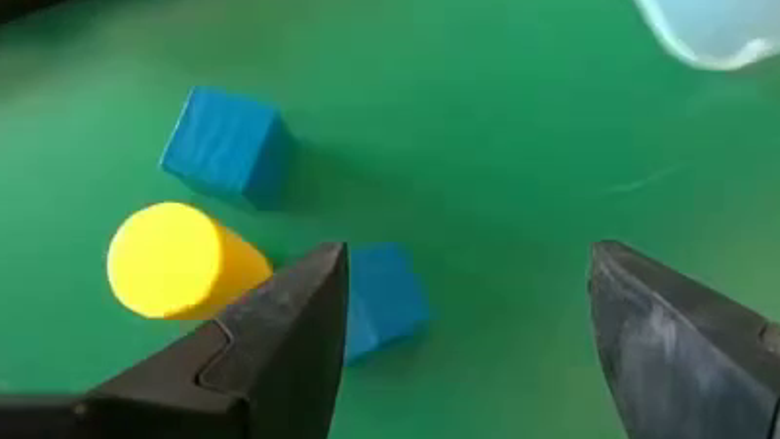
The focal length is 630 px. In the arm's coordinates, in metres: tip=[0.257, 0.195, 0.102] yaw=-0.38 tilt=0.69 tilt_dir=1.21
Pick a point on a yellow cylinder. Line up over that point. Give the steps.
Yellow cylinder: at (180, 260)
Where the gripper would land: (454, 327)
Gap right in the picture: about -0.072 m
Gap up in the picture: about 0.012 m
Picture right, in the arm's axes = (cos(yaw), sin(yaw)) = (cos(-0.38), sin(-0.38)) = (0.929, -0.371)
Picture up, in the arm's axes = (-sin(yaw), cos(yaw)) = (0.371, 0.929)
Move = gap right * picture right + gap up * picture up = -0.072 * (0.929, -0.371) + 0.012 * (0.371, 0.929) = (-0.062, 0.038) m
Goal = tip + move = (0.257, 0.195) + (-0.062, 0.038) = (0.195, 0.233) m
Length of the move = sqrt((-0.062)^2 + 0.038^2) = 0.073 m
Lined up to begin with (within 0.02 m)? 0.073 >= 0.02, so no
